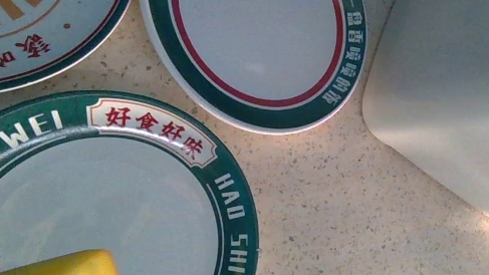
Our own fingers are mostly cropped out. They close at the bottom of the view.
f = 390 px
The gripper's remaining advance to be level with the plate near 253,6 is 23 cm.
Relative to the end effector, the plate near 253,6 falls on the left.
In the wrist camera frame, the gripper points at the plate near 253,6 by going up.
